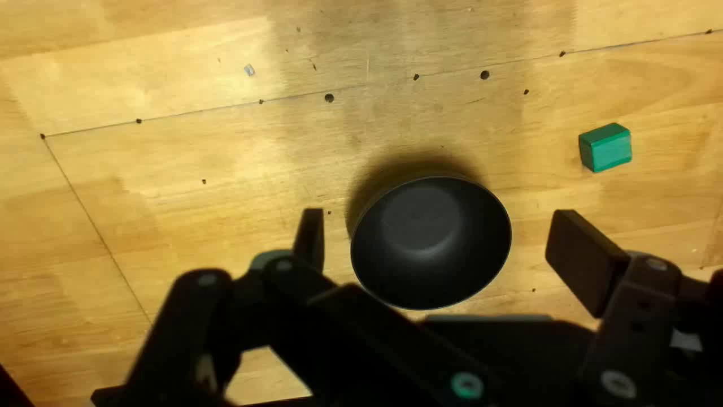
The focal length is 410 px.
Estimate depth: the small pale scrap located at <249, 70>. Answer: 40.5 centimeters
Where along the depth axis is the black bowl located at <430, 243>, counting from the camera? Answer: 49.9 centimeters
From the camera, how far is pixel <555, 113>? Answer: 43.2 centimeters
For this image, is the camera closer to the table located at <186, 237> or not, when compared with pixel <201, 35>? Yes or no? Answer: no
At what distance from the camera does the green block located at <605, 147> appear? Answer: 42.6 centimeters
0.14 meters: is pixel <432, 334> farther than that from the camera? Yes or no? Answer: no
